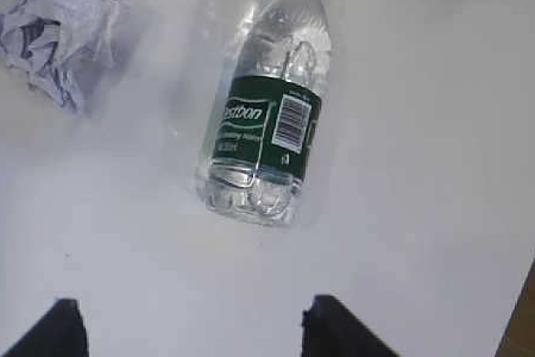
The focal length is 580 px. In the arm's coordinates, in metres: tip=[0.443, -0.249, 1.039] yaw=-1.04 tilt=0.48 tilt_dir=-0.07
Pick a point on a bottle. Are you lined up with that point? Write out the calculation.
Bottle: at (274, 107)
Spot straight below the gripper: (68, 219)
Error right in the image ≈ 0.115 m
Error up in the image ≈ 0.068 m
Image right, in the arm's axes = (cos(yaw), sin(yaw)) = (cos(-1.04), sin(-1.04)) = (0.506, -0.862)
Image up, in the arm's axes = (-sin(yaw), cos(yaw)) = (0.862, 0.506)
Move = error right × image right + error up × image up = 0.115 × (0.506, -0.862) + 0.068 × (0.862, 0.506) = (0.117, -0.065) m
Target = tip + move = (0.443, -0.249) + (0.117, -0.065) = (0.560, -0.314) m
Length of the move = √(0.117² + (-0.065)²) = 0.134 m
Lined up (within 0.02 m)? 0.134 ≥ 0.02, so no
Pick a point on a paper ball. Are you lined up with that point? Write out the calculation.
Paper ball: at (54, 30)
Spot straight below the gripper: (68, 219)
Error right in the image ≈ -0.010 m
Error up in the image ≈ 0.108 m
Image right, in the arm's axes = (cos(yaw), sin(yaw)) = (cos(-1.04), sin(-1.04)) = (0.506, -0.862)
Image up, in the arm's axes = (-sin(yaw), cos(yaw)) = (0.862, 0.506)
Move = error right × image right + error up × image up = -0.010 × (0.506, -0.862) + 0.108 × (0.862, 0.506) = (0.088, 0.063) m
Target = tip + move = (0.443, -0.249) + (0.088, 0.063) = (0.531, -0.186) m
Length of the move = √(0.088² + 0.063²) = 0.108 m
Lined up (within 0.02 m)? 0.108 ≥ 0.02, so no
